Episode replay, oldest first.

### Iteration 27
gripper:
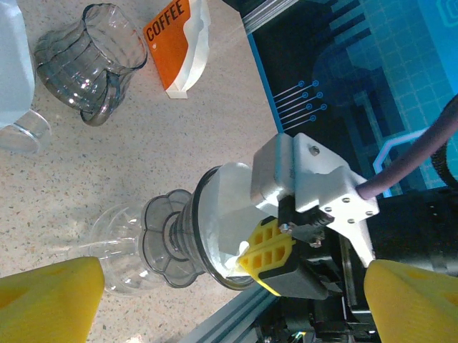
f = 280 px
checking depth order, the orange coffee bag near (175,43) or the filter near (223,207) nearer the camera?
The filter

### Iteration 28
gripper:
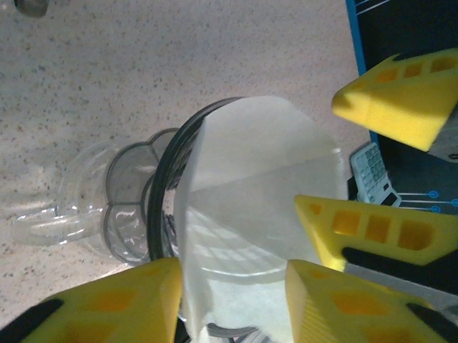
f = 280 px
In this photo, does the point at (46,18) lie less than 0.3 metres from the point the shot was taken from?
Yes

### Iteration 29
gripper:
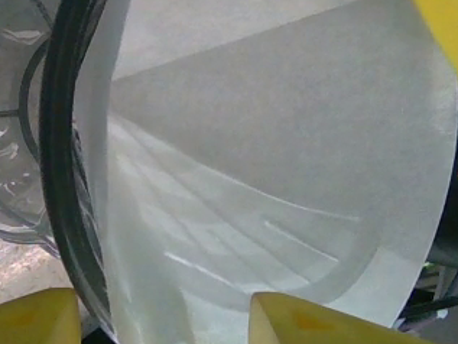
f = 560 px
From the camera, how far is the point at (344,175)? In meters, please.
0.144 metres

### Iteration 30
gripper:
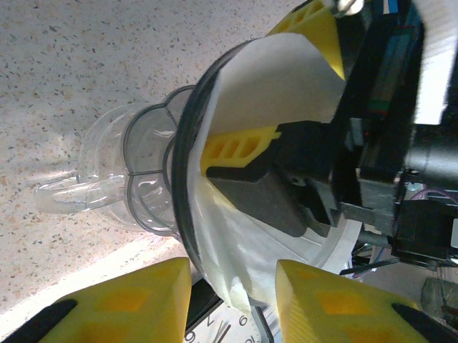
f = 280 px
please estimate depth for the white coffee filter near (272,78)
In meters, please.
0.107 metres
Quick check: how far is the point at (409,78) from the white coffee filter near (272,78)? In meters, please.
0.045 metres
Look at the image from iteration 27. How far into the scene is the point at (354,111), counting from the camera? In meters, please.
0.745 metres

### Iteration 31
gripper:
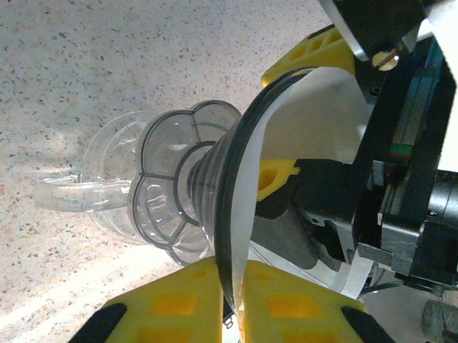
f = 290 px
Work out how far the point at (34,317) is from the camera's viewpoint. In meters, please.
0.203 metres
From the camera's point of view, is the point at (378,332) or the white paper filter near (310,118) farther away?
The white paper filter near (310,118)
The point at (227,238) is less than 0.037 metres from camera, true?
No

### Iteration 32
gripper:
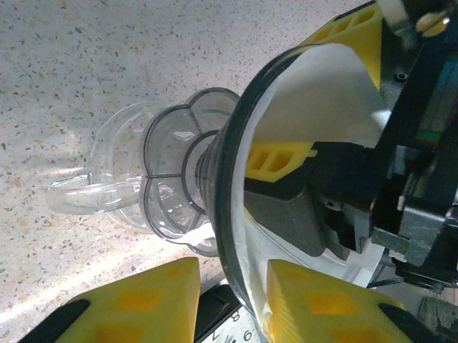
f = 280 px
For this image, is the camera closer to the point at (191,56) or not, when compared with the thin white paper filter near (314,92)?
No
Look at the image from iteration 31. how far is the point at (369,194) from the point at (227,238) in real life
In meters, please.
0.052 metres
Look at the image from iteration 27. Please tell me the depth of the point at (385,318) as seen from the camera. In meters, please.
0.081 metres
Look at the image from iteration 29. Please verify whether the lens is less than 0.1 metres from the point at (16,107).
No
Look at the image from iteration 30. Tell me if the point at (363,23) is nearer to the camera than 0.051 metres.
No
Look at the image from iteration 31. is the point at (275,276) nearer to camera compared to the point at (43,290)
Yes
